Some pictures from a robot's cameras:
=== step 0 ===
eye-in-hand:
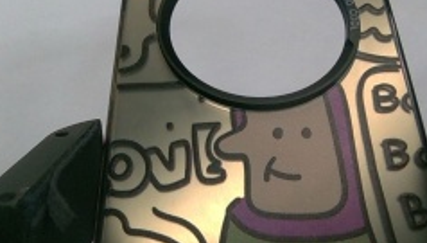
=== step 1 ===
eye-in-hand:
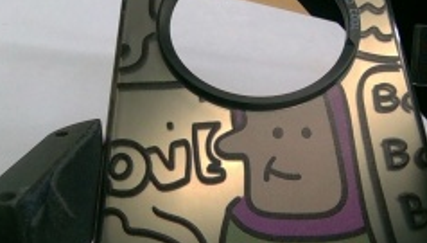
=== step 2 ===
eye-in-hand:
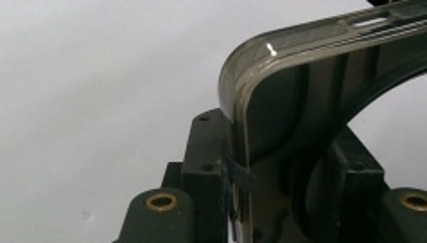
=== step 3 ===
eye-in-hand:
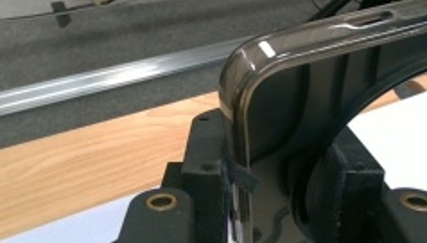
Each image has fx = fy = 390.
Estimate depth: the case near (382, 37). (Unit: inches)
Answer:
3.0 inches from the camera.
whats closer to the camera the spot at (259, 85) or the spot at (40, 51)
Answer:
the spot at (259, 85)
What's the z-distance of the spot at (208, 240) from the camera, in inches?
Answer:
About 3.2 inches from the camera.
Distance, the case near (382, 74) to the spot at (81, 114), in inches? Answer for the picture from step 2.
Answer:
Somewhere around 8.2 inches.
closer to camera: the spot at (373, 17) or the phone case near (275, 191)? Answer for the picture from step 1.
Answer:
The phone case near (275, 191), it seems.
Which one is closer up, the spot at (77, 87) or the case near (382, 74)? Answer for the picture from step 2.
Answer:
The case near (382, 74) is the nearer one.
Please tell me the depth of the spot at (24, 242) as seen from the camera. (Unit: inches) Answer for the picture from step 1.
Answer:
About 2.5 inches.
